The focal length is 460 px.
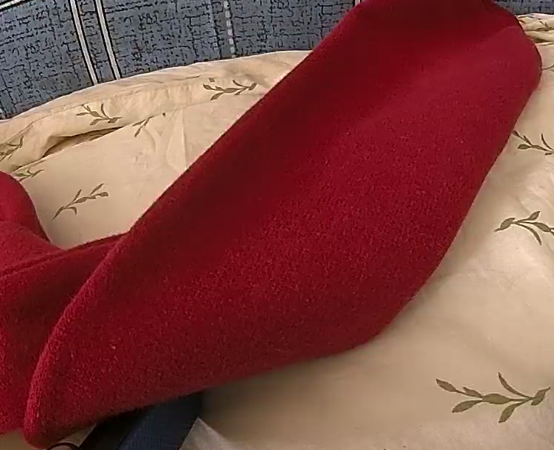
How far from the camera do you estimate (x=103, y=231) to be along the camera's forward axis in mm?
145

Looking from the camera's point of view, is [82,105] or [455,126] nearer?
[455,126]

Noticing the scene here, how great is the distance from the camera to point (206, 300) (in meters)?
0.09

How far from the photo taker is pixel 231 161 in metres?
0.11

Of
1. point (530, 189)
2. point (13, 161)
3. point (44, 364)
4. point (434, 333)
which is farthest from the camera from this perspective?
point (13, 161)

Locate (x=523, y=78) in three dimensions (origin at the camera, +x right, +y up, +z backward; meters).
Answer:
(0.095, 0.060, -0.154)

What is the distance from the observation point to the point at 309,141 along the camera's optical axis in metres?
0.12

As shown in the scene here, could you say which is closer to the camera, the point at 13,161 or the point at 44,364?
the point at 44,364

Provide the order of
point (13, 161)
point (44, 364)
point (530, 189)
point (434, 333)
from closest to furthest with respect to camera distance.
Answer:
point (44, 364)
point (434, 333)
point (530, 189)
point (13, 161)

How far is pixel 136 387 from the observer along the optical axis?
82 mm

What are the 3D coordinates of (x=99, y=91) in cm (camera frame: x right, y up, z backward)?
(-9.9, 7.0, -22.6)

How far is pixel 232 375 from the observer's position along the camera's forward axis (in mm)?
93

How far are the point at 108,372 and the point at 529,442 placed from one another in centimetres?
8.9

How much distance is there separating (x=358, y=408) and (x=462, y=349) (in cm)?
2.9

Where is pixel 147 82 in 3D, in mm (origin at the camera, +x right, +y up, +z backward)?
(-71, 73, -225)

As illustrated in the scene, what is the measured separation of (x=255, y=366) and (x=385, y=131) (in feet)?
0.25

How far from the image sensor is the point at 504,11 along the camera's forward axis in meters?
0.21

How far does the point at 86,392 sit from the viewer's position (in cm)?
7.9

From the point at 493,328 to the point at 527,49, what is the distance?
14.0 cm

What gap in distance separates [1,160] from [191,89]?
0.11 meters

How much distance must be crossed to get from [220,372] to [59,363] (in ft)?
0.11

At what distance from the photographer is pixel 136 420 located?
0.08m

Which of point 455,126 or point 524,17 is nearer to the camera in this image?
point 455,126
